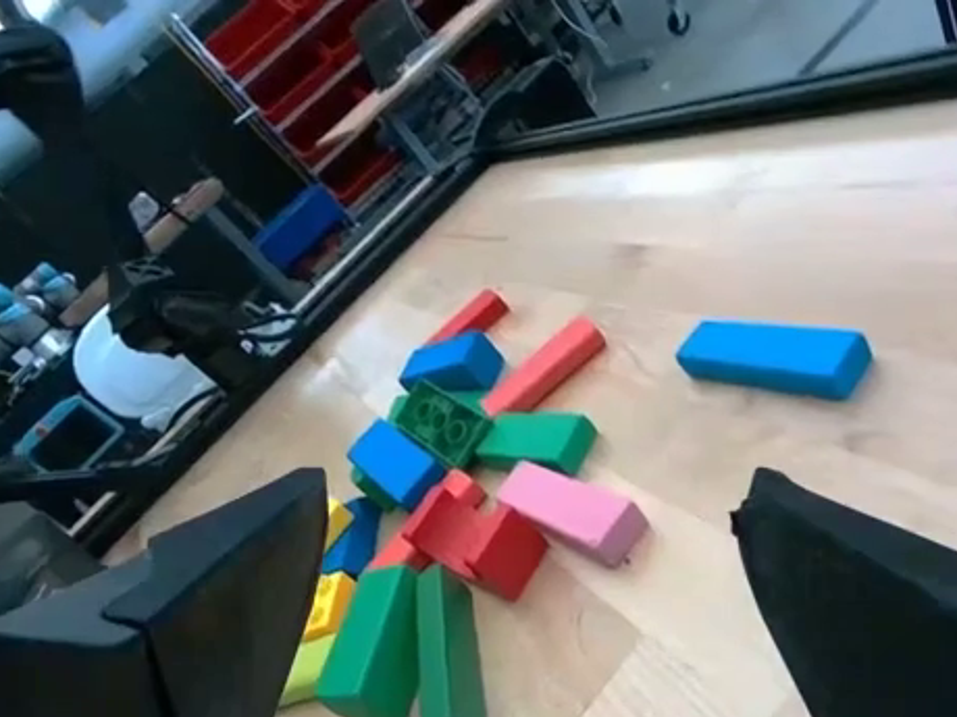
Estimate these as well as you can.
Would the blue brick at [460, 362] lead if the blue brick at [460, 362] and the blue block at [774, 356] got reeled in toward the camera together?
No.

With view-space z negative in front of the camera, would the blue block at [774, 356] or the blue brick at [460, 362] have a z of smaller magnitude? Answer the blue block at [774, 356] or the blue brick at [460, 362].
The blue block.

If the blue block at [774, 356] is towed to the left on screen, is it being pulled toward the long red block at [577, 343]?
Yes.

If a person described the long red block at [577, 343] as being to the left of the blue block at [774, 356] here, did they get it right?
Yes.

